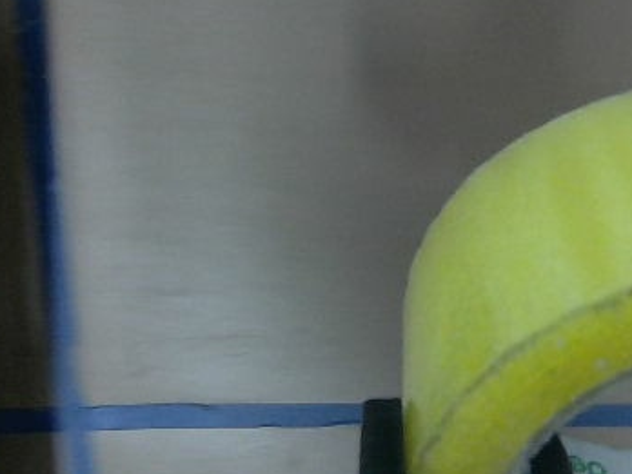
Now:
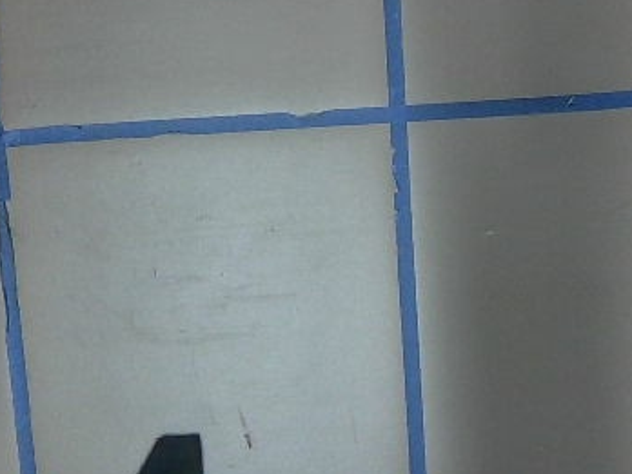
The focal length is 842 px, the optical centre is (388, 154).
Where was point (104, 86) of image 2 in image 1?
[249, 344]
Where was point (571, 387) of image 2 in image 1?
out of view
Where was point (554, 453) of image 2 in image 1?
out of view
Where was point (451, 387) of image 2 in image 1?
out of view
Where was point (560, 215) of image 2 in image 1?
out of view
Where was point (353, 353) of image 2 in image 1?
out of view
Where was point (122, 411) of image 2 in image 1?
out of view
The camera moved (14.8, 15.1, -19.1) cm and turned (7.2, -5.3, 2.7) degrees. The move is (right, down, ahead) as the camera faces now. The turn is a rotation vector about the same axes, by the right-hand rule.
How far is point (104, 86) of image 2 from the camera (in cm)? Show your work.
Same point in image 1: (249, 344)
Lens distortion: small
With the camera's turn undone = (249, 344) rotated by (-7.2, 5.3, -2.7) degrees = (336, 461)
Disparity in y = 461 - 86 = 375 px
Pixels from centre = 461 - 154 = 307 px
Depth = (focal length * move down - pixels from centre * move ahead) / disparity = (842 * 15.1 - 307 * (-19.1)) / 375 = (12714.2 - (-5863.7)) / 375 = 18577.9 / 375 = 49.5 cm
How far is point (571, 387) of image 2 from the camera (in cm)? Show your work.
Same point in image 1: out of view, so can't triangulate
Depth: about 50.6 cm
